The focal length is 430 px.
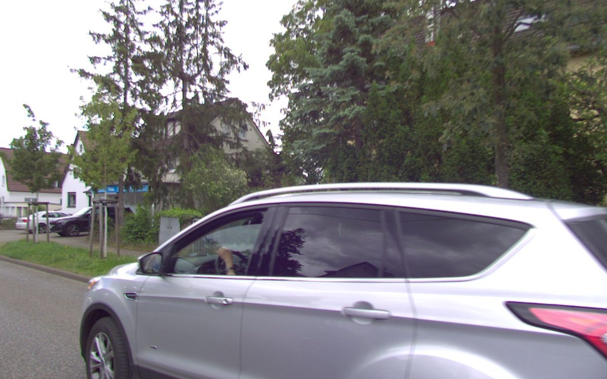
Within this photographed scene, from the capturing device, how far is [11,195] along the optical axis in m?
56.7

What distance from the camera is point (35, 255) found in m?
13.5

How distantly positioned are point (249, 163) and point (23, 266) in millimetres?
13392

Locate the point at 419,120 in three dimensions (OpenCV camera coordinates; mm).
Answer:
(2648, -1549, 10141)

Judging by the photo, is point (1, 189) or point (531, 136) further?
point (1, 189)

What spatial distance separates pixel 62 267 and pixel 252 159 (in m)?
13.8

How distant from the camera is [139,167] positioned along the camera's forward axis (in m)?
19.2

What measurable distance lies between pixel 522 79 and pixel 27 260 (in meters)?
13.8

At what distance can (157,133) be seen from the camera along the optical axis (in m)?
21.2

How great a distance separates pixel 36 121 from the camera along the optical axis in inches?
645

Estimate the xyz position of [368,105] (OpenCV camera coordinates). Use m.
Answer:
(1.39, -1.76, 9.53)

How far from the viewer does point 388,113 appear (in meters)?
9.49

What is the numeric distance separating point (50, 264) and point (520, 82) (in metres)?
12.2

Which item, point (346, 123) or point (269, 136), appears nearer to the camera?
point (346, 123)

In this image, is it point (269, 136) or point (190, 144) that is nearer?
point (190, 144)

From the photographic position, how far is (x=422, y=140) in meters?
9.34

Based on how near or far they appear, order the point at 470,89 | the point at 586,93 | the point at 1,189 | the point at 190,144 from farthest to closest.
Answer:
the point at 1,189 > the point at 190,144 > the point at 586,93 > the point at 470,89

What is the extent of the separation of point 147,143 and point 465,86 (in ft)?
54.7

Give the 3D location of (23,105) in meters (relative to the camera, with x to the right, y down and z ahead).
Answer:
(-10.89, -3.16, 16.37)

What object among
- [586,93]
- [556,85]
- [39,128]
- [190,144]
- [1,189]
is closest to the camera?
[556,85]

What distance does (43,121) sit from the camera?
16.4 metres

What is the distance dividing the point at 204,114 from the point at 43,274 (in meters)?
13.5

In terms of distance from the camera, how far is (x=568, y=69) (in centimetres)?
427
